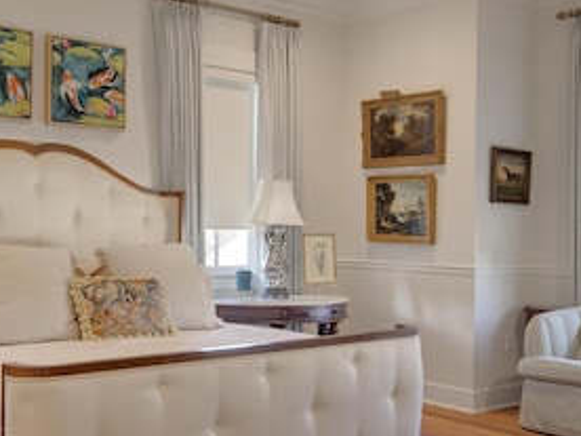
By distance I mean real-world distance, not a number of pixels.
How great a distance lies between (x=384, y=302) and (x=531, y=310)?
103 centimetres

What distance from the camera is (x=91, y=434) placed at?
2.53 meters

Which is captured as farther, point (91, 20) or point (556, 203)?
point (556, 203)

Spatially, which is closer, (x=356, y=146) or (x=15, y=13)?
(x=15, y=13)

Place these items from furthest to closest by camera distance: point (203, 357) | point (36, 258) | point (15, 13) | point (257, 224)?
point (257, 224), point (15, 13), point (36, 258), point (203, 357)

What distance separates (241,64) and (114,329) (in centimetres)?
256

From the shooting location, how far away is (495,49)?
18.3 ft

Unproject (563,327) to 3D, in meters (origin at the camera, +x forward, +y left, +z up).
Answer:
(5.09, -1.69, -0.68)

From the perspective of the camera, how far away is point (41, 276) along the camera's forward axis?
146 inches

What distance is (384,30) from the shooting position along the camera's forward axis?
6079mm

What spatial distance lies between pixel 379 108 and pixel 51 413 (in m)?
4.09

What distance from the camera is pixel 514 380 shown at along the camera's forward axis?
5698mm

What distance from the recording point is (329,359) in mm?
3287

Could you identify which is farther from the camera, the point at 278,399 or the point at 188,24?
the point at 188,24

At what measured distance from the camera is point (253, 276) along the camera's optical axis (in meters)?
5.71

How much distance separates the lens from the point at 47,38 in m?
4.60

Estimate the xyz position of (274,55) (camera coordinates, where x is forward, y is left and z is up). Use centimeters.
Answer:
(577, 12, 117)

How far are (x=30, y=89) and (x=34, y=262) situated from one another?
126 centimetres

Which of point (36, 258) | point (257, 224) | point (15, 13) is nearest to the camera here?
point (36, 258)

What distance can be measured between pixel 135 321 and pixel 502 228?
290 cm

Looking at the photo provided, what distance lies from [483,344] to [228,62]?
261 centimetres

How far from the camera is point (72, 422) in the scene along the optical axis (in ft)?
8.11

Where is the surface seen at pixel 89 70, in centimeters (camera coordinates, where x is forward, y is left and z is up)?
(475, 122, 89)
